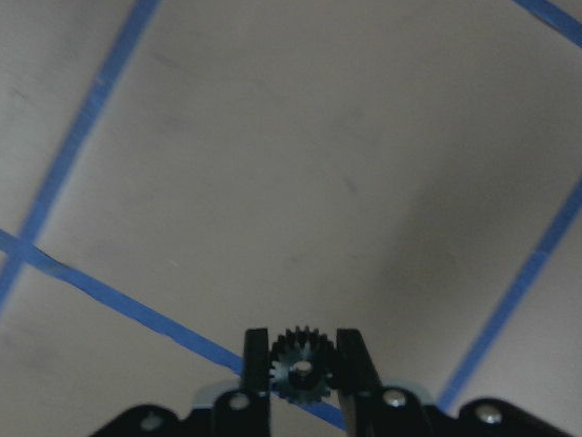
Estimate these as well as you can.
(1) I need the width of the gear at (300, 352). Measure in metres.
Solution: Something like 0.016 metres.
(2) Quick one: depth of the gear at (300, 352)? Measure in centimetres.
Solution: I'd estimate 14.1 centimetres.
